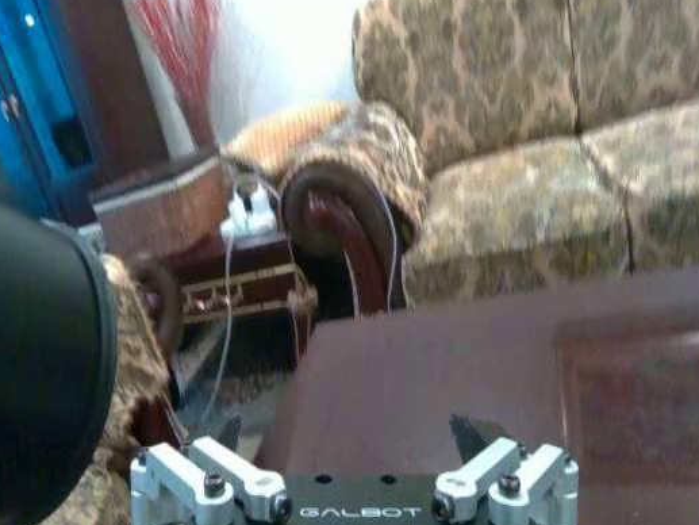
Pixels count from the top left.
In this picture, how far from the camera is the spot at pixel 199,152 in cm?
166.7
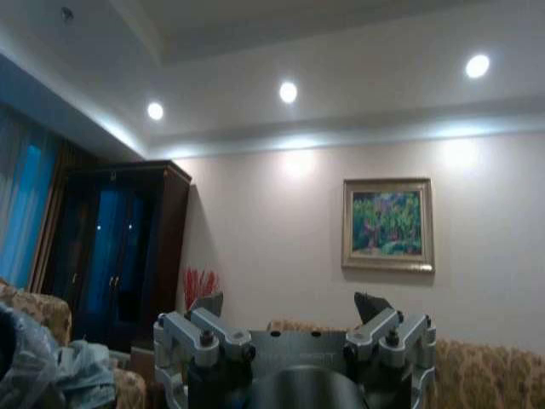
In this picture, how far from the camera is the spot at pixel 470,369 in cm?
182.7
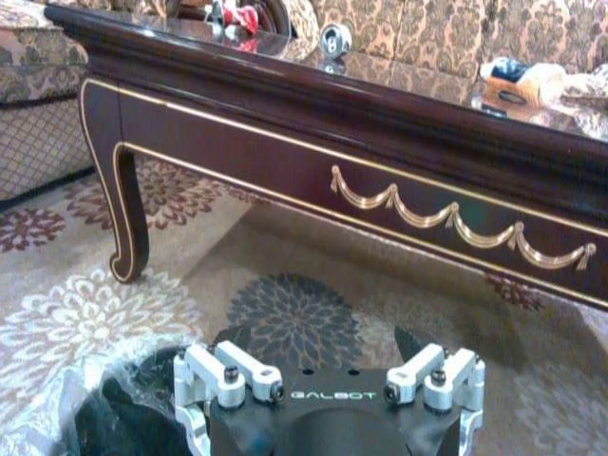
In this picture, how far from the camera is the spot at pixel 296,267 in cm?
101.2
